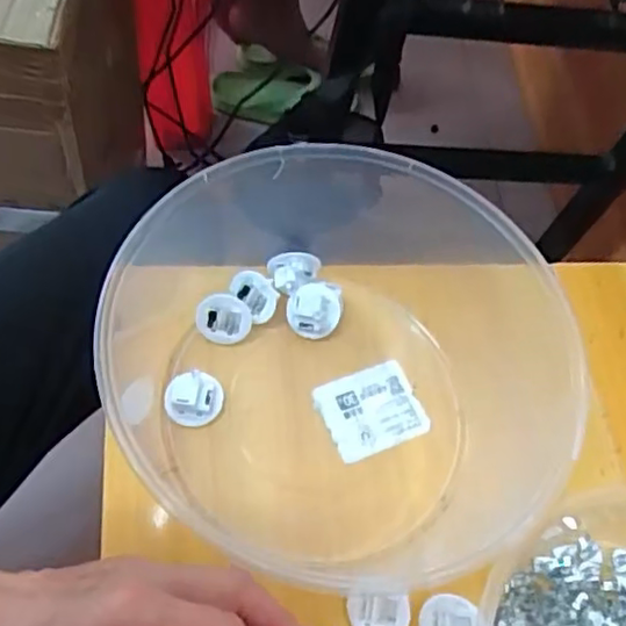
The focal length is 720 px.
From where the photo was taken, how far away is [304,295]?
434 millimetres

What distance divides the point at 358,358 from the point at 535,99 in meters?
1.041

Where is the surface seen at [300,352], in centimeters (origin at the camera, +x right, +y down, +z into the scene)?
(-0.8, 2.4, 43.8)

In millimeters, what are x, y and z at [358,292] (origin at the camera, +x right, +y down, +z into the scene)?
(29, -13, 461)

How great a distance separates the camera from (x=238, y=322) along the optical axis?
42.7cm

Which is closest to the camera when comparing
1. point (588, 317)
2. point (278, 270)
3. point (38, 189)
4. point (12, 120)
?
point (278, 270)

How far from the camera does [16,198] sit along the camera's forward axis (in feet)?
2.368

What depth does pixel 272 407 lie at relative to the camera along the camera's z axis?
0.419m

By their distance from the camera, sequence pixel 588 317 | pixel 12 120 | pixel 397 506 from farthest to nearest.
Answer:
pixel 12 120 → pixel 588 317 → pixel 397 506

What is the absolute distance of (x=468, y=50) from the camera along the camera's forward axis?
118.1 cm

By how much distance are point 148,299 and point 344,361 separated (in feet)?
0.418

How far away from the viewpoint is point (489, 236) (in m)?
0.453

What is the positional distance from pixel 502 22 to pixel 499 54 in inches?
24.31

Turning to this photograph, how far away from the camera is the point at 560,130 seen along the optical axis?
4.571 feet

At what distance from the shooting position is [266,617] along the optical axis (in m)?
0.327

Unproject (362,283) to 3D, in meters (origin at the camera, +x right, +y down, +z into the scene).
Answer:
(0.032, -0.019, 0.468)

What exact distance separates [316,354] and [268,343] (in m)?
0.030

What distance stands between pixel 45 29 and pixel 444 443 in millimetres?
432

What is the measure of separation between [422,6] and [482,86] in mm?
710

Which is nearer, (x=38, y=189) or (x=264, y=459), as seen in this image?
(x=264, y=459)

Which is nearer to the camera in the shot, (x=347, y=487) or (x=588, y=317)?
(x=347, y=487)

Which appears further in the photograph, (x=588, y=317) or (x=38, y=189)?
(x=38, y=189)

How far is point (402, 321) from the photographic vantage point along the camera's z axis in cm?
45.2
